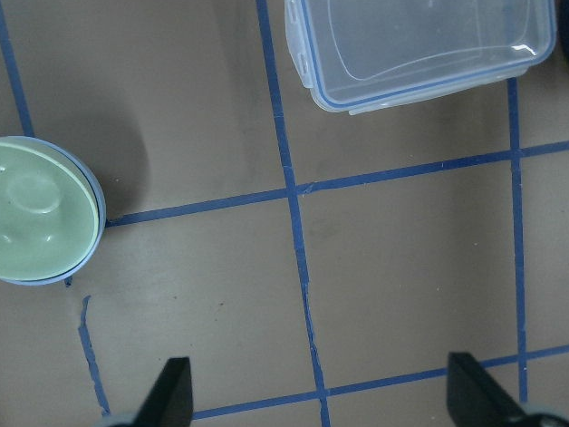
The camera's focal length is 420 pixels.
- the spot at pixel [81, 279] camera depth: 45 centimetres
- distance camera to the spot at pixel [207, 31]: 40 centimetres
- the spot at pixel [201, 356]–the spot at pixel [232, 43] distance: 33 centimetres
- the spot at pixel [232, 43] or the spot at pixel [355, 371] nearer camera: the spot at pixel [232, 43]
- camera-to-spot at pixel [201, 356] distance: 47 centimetres
- measured distance the spot at pixel [494, 389] to the spot at pixel [355, 371]: 39 centimetres
- depth to the spot at pixel [264, 243]: 45 centimetres
